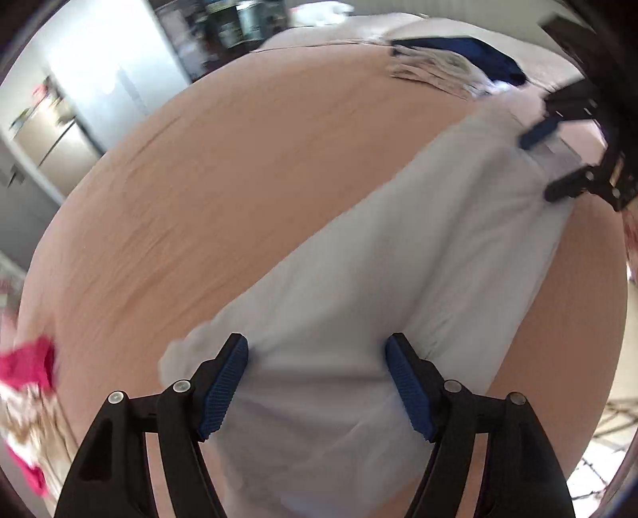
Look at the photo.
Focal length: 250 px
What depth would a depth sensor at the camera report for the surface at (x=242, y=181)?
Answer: ~7.8 in
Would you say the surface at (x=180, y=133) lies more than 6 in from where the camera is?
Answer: yes
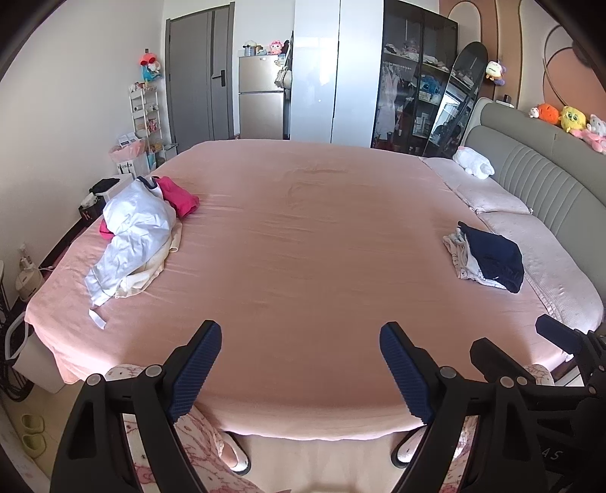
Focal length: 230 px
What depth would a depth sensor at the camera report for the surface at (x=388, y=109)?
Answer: ~65.7 in
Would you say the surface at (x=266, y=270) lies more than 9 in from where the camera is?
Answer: yes
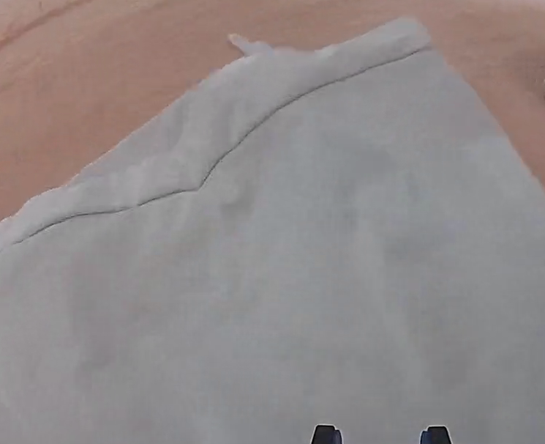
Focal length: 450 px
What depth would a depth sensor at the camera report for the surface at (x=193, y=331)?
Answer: ~6.5 in
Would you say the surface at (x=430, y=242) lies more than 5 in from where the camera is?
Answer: yes
